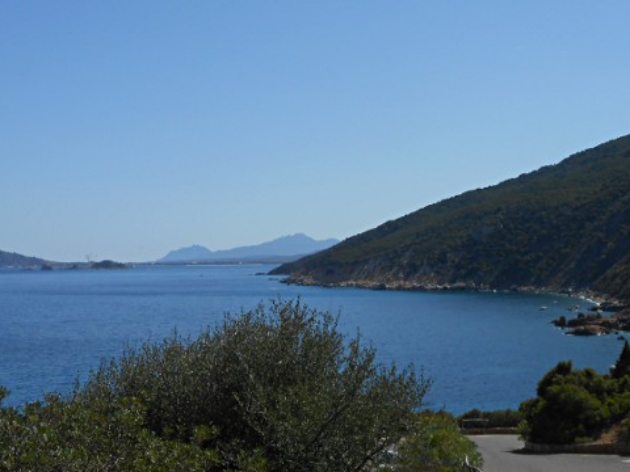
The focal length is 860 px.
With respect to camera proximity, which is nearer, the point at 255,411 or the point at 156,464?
the point at 156,464

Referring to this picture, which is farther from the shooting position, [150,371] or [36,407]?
[150,371]

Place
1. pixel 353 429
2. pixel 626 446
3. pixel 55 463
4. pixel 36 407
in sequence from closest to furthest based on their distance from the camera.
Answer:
pixel 55 463 < pixel 36 407 < pixel 353 429 < pixel 626 446

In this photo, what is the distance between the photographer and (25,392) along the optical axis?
4930 centimetres

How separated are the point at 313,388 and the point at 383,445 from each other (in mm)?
1704

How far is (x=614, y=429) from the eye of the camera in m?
34.9

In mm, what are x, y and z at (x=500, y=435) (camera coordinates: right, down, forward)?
(8697, 9395, 40472)

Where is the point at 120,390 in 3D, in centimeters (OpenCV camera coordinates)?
(-429, 340, 1871)

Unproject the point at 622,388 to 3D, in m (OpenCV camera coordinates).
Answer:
(13.48, 6.71, 38.01)

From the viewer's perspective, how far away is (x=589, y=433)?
114ft

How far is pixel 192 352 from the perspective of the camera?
18467 mm

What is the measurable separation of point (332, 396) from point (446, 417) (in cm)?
1481

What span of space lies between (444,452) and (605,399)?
1688 centimetres

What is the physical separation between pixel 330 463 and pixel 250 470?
2.54 meters

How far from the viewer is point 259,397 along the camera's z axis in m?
15.6

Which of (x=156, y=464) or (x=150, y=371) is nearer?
(x=156, y=464)

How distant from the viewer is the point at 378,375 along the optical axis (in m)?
16.9

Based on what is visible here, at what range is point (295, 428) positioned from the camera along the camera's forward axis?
1495cm

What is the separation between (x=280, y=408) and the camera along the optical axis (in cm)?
1515

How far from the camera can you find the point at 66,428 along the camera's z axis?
1142cm

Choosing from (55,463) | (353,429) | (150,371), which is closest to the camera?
(55,463)

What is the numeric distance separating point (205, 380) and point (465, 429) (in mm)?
27028

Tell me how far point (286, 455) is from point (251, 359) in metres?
2.64
